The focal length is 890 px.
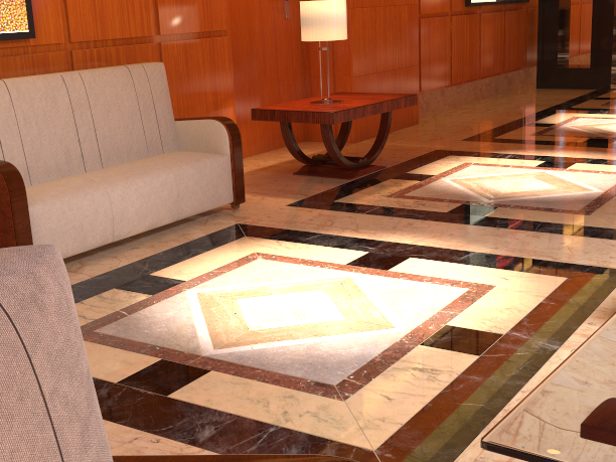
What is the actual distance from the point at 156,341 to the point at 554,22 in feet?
31.4

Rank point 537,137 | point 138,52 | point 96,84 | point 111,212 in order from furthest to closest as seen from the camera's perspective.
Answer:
point 537,137 > point 138,52 > point 96,84 > point 111,212

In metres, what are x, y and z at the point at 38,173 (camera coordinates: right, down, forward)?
(-1.45, -0.31, 4.83)

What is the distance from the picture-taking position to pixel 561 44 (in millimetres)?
11858

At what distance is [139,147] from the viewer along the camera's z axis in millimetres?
5455

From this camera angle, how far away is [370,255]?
457cm

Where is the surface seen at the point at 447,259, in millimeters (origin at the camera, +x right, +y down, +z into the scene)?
(696, 141, 4444)

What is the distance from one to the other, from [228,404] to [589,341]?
1315 millimetres

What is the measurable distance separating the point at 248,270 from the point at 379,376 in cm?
146

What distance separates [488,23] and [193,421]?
899cm

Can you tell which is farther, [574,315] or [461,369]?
[574,315]

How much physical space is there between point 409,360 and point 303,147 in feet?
16.4

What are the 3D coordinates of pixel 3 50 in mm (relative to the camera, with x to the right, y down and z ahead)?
(-1714, -1014, 5047)

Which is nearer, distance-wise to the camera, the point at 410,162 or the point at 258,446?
the point at 258,446

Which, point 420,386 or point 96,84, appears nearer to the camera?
point 420,386

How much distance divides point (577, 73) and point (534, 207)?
6904 millimetres

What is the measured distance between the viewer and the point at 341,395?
2.97m

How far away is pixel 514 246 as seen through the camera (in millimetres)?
4622

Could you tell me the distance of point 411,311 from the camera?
373 centimetres

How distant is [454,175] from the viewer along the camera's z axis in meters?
6.49

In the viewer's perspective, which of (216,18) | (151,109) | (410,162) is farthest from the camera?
(410,162)

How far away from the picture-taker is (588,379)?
1.84 metres

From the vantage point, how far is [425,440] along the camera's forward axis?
264 cm
